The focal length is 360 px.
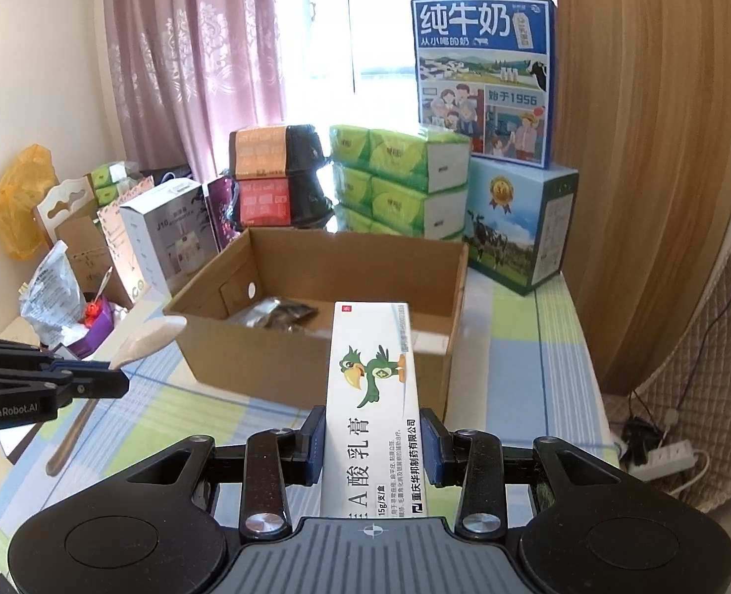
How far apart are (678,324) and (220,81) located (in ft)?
6.20

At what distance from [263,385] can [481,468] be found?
385 millimetres

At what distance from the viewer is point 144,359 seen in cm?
51.3

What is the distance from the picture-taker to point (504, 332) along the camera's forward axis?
51.6 cm

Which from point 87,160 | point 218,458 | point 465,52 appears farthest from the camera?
point 87,160

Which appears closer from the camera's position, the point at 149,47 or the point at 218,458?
the point at 218,458

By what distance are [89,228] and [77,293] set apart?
0.759 feet

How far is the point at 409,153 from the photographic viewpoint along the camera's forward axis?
1.632 feet

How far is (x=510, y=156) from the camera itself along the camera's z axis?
20.78 inches

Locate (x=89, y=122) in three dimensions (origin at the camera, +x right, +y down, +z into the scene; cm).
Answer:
(-153.6, -101.6, 146.9)

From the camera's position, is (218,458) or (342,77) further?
(342,77)

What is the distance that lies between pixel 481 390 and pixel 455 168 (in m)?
0.32

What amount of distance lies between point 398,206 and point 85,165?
6.381 ft

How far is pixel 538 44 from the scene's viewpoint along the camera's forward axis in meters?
0.40

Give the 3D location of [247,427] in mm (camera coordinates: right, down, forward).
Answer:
(-144, 155, 411)

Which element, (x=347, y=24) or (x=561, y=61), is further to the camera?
(x=347, y=24)

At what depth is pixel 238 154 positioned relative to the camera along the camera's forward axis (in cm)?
60.4

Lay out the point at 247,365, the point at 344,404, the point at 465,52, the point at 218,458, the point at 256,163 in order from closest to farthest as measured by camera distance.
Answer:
the point at 218,458
the point at 344,404
the point at 247,365
the point at 465,52
the point at 256,163

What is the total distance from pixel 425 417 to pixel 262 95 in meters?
1.61

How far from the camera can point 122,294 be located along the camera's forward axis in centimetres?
115.5

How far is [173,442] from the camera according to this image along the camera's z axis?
1.284 ft

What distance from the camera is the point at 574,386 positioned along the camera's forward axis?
0.42m

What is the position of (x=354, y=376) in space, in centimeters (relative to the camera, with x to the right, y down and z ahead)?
(-0.4, 3.1, 14.3)
